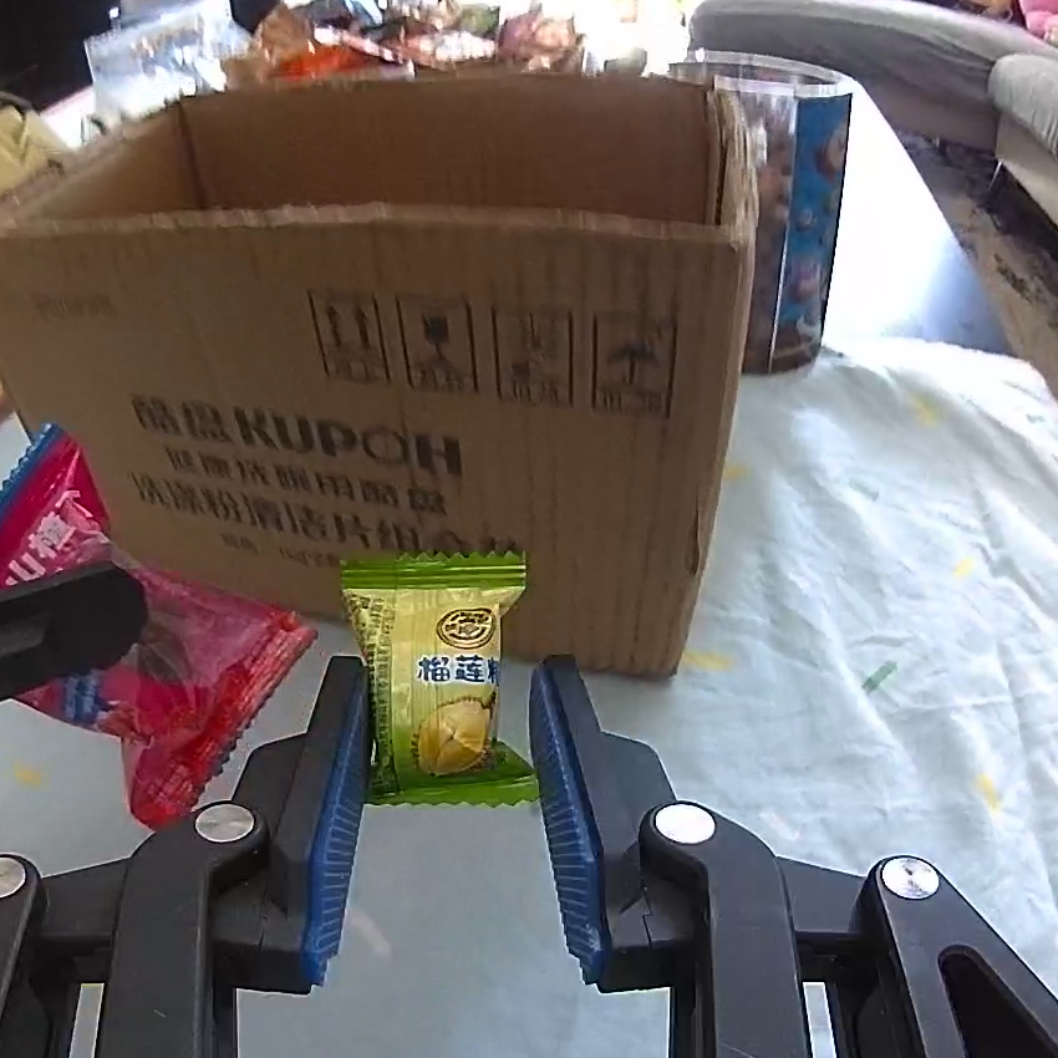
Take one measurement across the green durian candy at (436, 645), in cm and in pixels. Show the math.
True size ~ 3.9 cm
Edge pixels: (433, 557), (443, 802)
Apparent size = sqrt((443 - 433)**2 + (802 - 557)**2) = 245 px
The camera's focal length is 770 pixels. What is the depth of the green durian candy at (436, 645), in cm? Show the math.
Distance = focal length * true size / apparent size = 770 * 3.9 / 245 = 12.3 cm
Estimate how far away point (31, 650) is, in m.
0.110
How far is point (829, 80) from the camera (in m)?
0.296
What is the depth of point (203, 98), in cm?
29.0
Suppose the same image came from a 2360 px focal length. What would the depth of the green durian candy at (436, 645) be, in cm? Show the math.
Distance = focal length * true size / apparent size = 2360 * 3.9 / 245 = 37.6 cm
